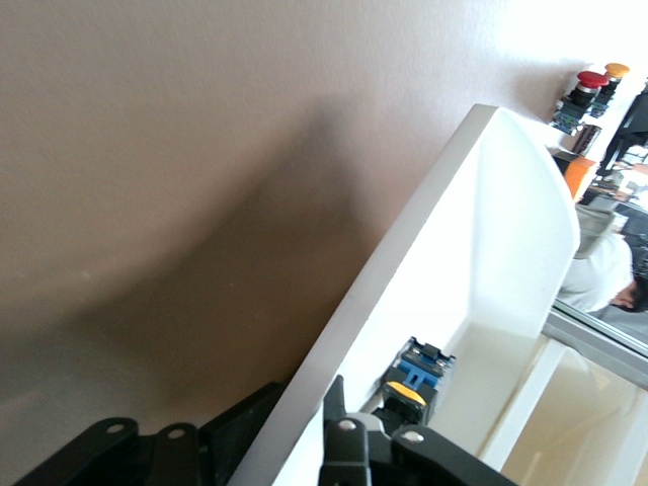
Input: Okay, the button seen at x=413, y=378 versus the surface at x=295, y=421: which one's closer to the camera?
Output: The surface at x=295, y=421
